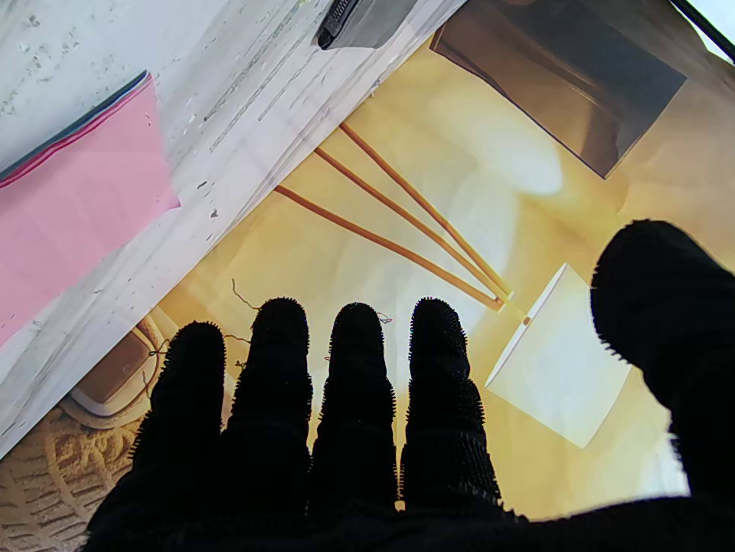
Q: how far away is the spot at column 179, row 301 from the spot at column 722, row 333
a: 55 cm b: 216 cm c: 137 cm d: 87 cm
A: a
Q: how far away is the spot at column 149, row 231 from the spot at column 497, row 416
a: 48 cm b: 28 cm
A: a
Q: how far away is the spot at column 547, row 137 from the spot at column 517, row 85
a: 106 cm b: 11 cm c: 23 cm d: 50 cm
A: b
Q: Is the spot at column 149, row 231 more than 50 cm from where the picture was taken?
a: No b: Yes
A: a
Q: When you look at this picture and think about how far things are from the camera, which would you say is nearer, the spot at column 711, row 43 or the spot at column 179, row 301?
a: the spot at column 179, row 301 b: the spot at column 711, row 43
A: a
Q: the spot at column 722, row 333 further from lens than the spot at column 497, row 416
a: No b: Yes
A: a
